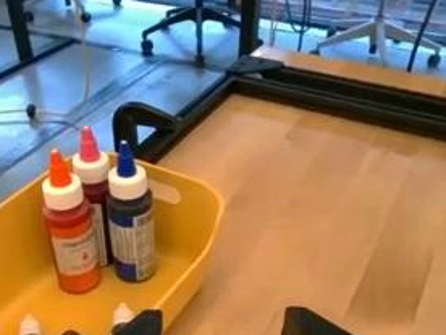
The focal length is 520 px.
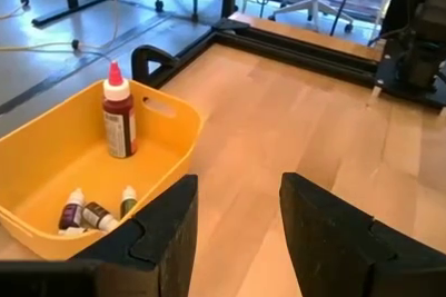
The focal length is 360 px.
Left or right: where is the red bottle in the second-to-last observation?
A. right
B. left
B
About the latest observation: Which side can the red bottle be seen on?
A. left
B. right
A
